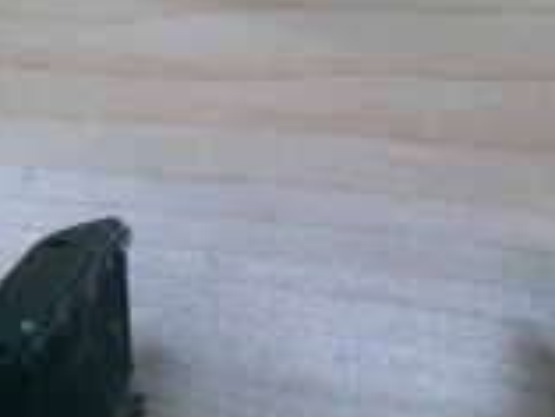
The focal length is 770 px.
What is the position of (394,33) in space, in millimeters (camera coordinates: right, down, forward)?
(21, -31, 140)

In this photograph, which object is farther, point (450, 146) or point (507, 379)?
point (450, 146)

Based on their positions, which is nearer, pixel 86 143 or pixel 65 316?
pixel 65 316

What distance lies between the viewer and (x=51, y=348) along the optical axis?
0.07 m

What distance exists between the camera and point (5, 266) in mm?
115

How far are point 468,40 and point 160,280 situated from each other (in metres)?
0.07

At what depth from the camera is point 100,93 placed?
0.13m

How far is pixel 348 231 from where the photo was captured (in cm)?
11.8

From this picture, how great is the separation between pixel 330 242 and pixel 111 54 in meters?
0.05

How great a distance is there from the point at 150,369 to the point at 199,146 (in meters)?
0.04

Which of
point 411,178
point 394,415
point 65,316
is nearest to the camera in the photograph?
point 65,316

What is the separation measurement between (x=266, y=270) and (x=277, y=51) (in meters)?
0.04

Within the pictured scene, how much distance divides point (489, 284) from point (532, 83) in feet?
0.13

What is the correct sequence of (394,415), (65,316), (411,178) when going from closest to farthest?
(65,316)
(394,415)
(411,178)

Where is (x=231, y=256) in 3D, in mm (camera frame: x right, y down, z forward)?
(-7, 7, 116)

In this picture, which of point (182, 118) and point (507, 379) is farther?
point (182, 118)

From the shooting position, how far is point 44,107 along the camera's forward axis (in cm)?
13.1

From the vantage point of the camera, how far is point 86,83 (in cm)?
13.4

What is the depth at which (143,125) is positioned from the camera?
0.13 m

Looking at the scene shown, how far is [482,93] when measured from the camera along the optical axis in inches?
5.21

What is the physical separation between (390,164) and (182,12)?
0.161 feet

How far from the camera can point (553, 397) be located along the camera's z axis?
4.09 inches

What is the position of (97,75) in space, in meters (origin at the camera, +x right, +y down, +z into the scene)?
(-0.031, -0.023, 0.134)
